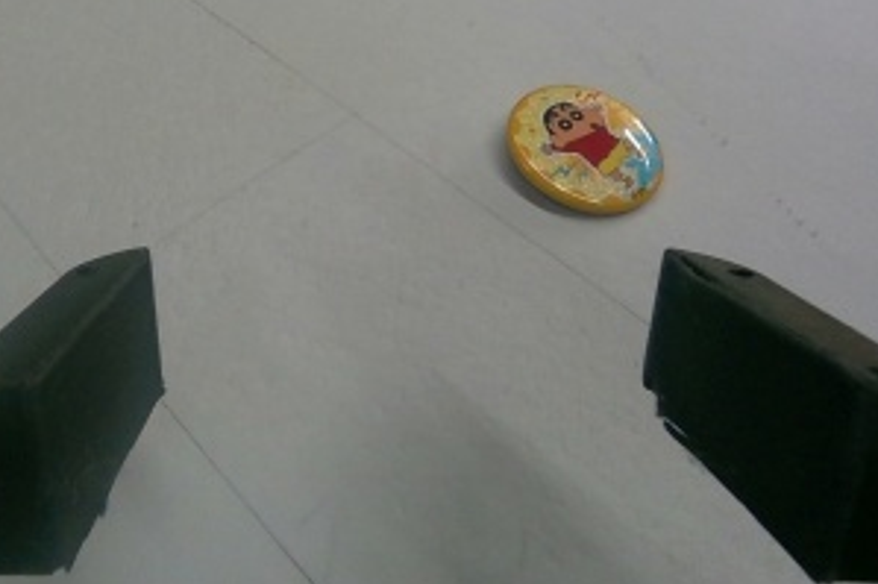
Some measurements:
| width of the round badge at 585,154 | 43 millimeters. |
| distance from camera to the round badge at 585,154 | 172 millimeters. |
